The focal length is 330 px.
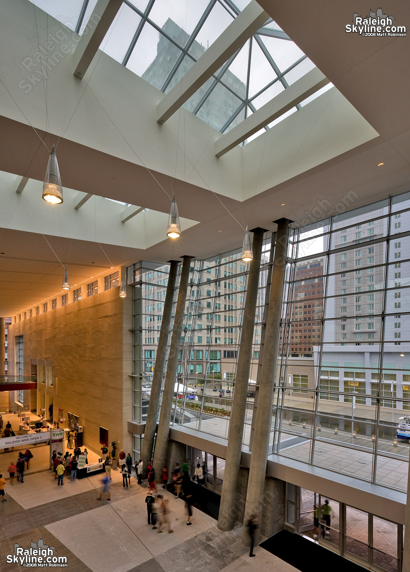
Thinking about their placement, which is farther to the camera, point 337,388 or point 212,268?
point 212,268

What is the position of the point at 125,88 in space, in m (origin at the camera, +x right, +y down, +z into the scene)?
(-1.99, -4.98, 8.41)

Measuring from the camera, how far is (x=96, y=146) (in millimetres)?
7793

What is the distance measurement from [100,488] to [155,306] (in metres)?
9.51

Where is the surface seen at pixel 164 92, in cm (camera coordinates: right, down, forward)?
(-113, -543, 938)

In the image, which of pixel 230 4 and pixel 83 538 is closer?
pixel 230 4

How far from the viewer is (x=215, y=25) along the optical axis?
8.06 metres

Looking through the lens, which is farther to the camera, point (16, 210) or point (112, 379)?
point (112, 379)

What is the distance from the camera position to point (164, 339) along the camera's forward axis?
17.9m

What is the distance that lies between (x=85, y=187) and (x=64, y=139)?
2.85 metres

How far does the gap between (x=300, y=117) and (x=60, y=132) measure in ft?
20.8

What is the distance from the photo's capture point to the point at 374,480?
955cm

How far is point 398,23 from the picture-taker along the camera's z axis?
479 centimetres

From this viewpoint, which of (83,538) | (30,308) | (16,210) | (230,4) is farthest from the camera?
(30,308)

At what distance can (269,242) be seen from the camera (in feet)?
48.1

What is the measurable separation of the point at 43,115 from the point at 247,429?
13.6 metres

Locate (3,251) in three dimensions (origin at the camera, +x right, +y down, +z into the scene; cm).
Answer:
(-959, -164, 1594)

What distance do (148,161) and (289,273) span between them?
7.50 metres

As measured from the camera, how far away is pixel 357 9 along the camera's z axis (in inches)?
185

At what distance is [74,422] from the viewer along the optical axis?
23719 mm

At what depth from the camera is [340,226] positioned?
1241 centimetres

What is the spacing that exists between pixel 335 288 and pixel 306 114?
5957mm

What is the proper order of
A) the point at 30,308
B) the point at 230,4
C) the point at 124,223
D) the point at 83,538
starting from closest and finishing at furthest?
1. the point at 230,4
2. the point at 83,538
3. the point at 124,223
4. the point at 30,308
